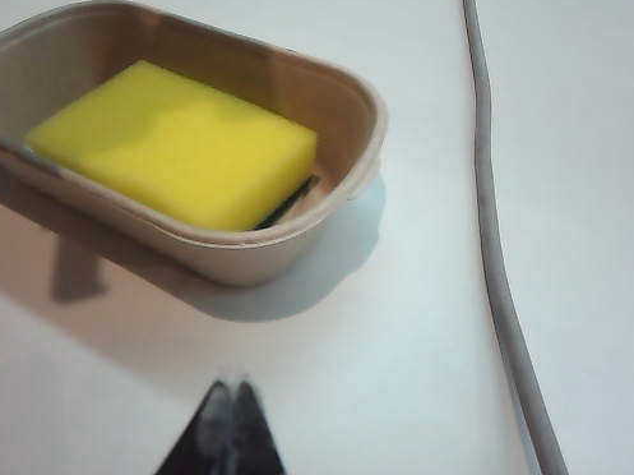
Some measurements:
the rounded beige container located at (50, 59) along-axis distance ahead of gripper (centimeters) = 21
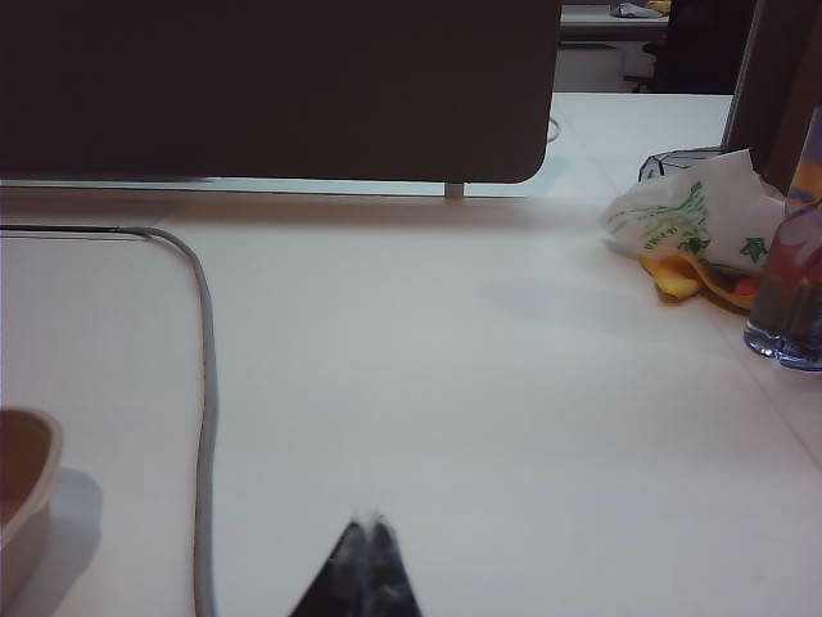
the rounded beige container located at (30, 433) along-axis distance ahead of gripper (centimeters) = 14
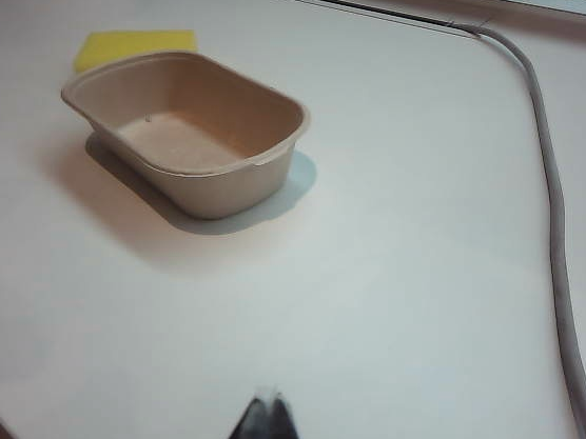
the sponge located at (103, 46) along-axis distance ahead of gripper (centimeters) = 40
